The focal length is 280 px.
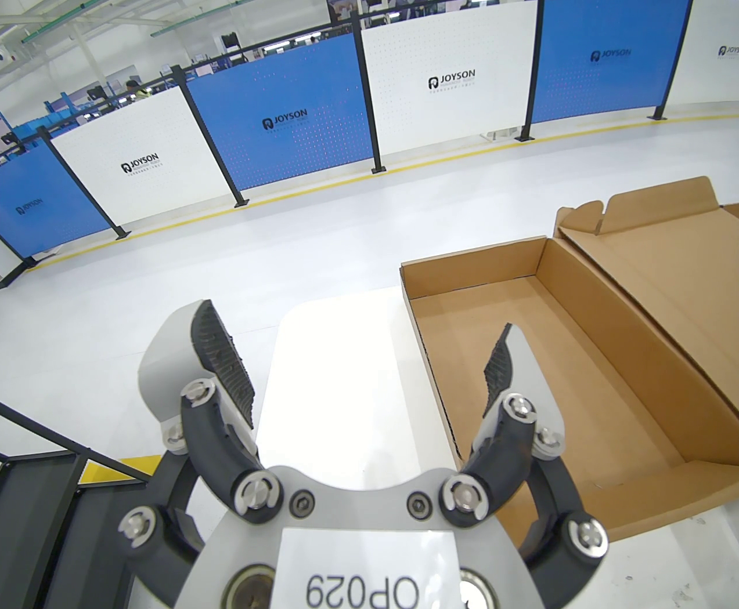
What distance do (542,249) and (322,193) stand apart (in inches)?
90.76

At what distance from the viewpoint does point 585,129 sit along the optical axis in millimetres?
2566

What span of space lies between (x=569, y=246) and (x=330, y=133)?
248.6 cm

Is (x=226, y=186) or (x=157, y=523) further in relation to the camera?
(x=226, y=186)

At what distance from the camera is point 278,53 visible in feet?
6.290

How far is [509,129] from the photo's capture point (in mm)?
2555

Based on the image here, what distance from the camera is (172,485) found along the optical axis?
71mm

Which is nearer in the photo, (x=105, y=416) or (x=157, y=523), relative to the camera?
(x=157, y=523)

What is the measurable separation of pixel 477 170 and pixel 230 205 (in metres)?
2.210

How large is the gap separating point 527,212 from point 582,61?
167.1cm

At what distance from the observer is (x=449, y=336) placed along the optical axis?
1.211 feet

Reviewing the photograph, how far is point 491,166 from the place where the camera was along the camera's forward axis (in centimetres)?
228.7

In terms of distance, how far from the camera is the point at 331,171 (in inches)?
102.40

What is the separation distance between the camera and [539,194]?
1882mm

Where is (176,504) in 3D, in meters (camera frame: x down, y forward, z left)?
(0.055, 0.070, 0.053)

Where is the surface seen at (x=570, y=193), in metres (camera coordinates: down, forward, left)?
(-0.734, 1.846, -1.329)

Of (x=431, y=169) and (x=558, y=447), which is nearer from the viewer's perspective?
(x=558, y=447)

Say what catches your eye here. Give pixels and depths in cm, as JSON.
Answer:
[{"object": "table", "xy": [333, 392], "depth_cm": 33.7}]
